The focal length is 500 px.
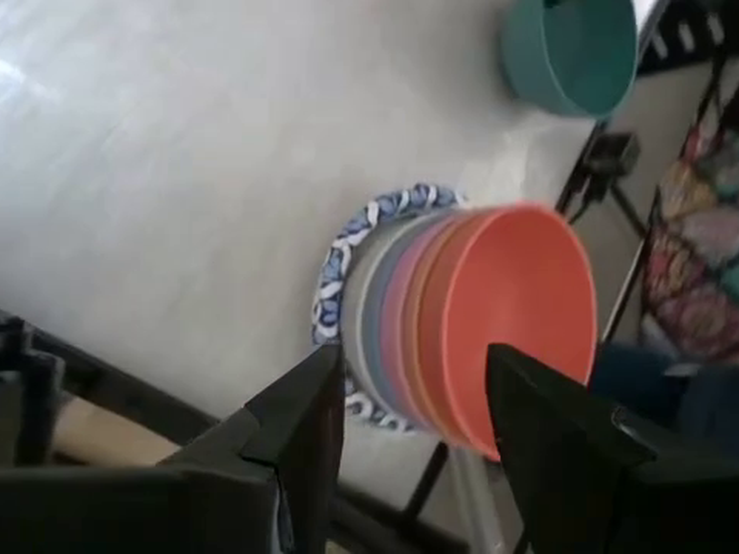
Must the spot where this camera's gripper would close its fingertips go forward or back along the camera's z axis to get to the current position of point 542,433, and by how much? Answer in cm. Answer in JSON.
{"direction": "back", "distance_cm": 3.2}

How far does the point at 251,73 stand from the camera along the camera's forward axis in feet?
1.009

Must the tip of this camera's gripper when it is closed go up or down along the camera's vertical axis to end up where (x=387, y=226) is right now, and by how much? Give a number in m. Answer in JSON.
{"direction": "up", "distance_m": 0.053}

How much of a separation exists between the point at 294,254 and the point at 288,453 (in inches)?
10.94

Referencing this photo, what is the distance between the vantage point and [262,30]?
0.310 metres

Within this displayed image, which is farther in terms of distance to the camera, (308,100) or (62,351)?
(308,100)

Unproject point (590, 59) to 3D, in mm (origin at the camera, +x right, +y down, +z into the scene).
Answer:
(217, -215, 490)

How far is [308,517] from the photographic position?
73 millimetres

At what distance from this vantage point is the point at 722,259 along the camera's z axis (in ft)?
8.229

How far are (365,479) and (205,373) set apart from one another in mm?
168

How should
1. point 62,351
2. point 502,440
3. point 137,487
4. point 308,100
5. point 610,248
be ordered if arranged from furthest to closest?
point 610,248
point 308,100
point 62,351
point 502,440
point 137,487

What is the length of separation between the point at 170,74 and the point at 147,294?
0.123m

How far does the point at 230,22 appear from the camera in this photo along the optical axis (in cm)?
29.6

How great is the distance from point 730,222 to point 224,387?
2.971 m

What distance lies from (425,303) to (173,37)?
0.202 metres

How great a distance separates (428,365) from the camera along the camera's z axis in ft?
0.816

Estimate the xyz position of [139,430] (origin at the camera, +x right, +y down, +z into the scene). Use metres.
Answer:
(-0.119, 0.079, 0.255)

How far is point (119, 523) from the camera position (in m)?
0.036

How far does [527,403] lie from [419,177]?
0.339m

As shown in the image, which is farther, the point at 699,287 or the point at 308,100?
the point at 699,287

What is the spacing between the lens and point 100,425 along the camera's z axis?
0.248m

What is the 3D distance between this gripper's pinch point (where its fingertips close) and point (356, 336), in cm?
19.3

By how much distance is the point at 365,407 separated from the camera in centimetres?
32.9

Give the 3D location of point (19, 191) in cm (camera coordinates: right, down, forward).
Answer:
(-16.9, -4.1, 23.7)

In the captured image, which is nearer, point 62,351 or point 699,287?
point 62,351

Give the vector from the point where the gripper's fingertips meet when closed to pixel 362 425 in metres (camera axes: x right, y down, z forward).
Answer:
(-0.015, 0.094, 0.274)

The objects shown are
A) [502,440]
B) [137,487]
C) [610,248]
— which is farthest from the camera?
[610,248]
